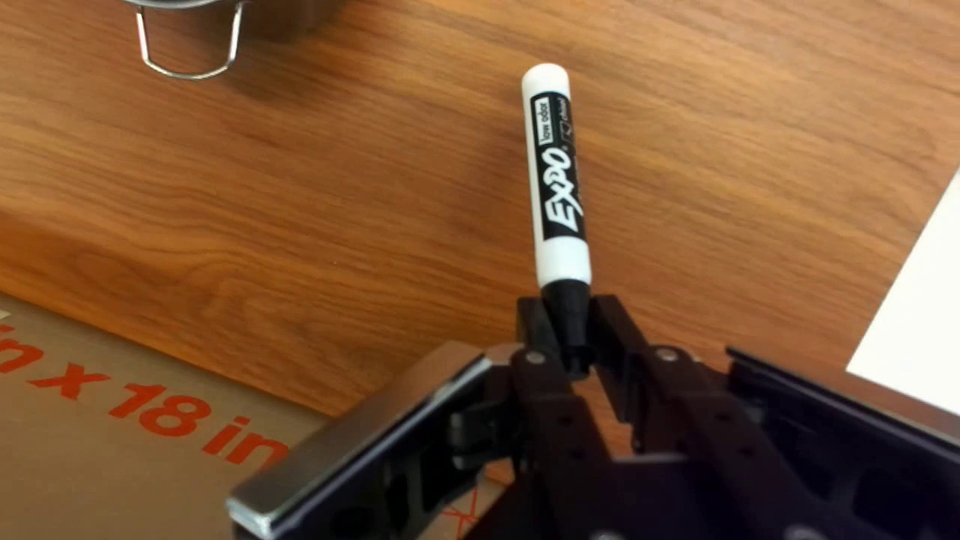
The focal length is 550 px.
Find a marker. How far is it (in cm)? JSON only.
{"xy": [561, 250], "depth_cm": 16.7}
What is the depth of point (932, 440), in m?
0.096
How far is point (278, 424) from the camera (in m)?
0.278
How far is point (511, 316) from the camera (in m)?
0.265
